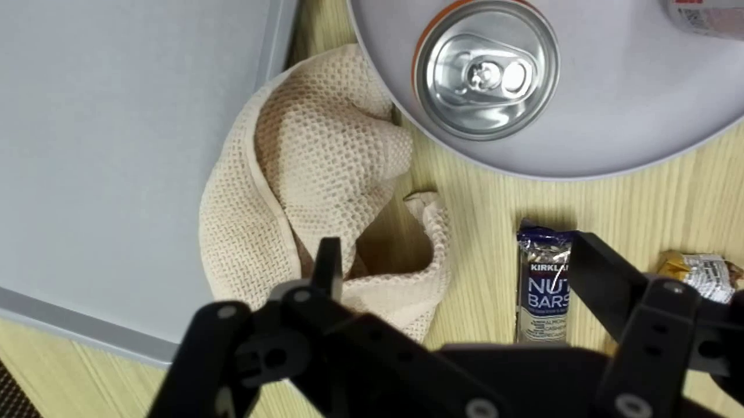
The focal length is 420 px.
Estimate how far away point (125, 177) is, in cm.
32.3
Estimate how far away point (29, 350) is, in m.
0.430
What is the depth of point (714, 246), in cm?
29.4
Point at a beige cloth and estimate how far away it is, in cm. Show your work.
Pixel: (316, 155)
Edge pixels: (218, 160), (441, 202)
Size in the image = √((441 - 218)² + (202 - 160)²) = 227 px
Physical size ≈ 14.1 cm
Depth = focal length · physical size / size in the image = 420 · 14.1 / 227 = 26.1 cm
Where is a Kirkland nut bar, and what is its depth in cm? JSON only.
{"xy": [543, 289], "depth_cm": 30.2}
